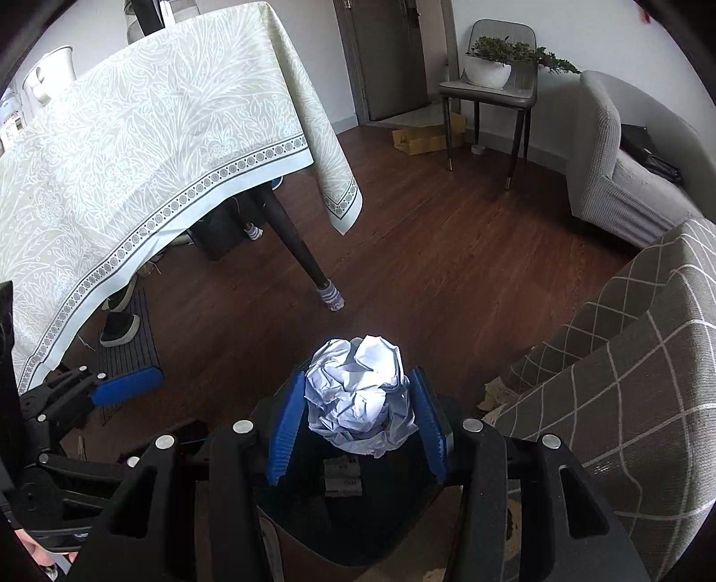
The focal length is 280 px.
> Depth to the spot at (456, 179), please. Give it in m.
Approximately 1.103m.
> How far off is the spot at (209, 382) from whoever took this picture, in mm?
Approximately 671mm.
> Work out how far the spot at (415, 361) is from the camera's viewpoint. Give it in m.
Approximately 0.624m.
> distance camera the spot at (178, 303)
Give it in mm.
Approximately 901mm.
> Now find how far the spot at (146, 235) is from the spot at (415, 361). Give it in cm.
Approximately 58.5cm.
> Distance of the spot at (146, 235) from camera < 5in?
No.
